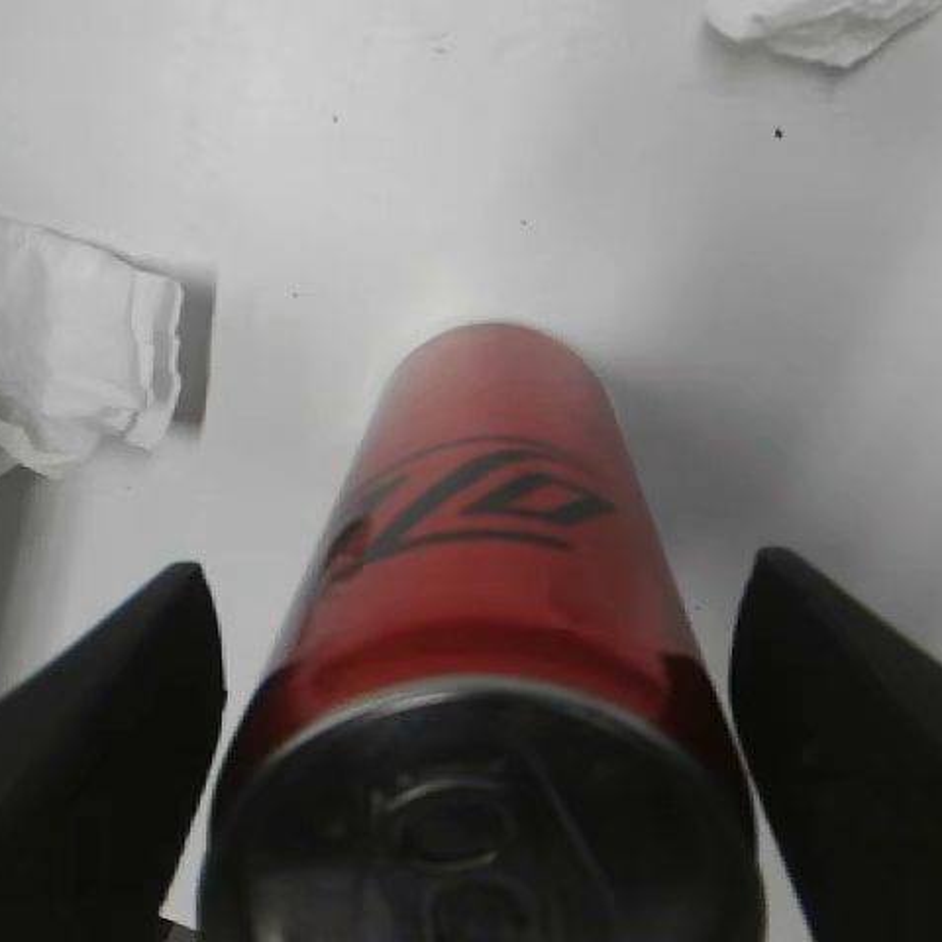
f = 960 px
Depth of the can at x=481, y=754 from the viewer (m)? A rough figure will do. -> 0.09
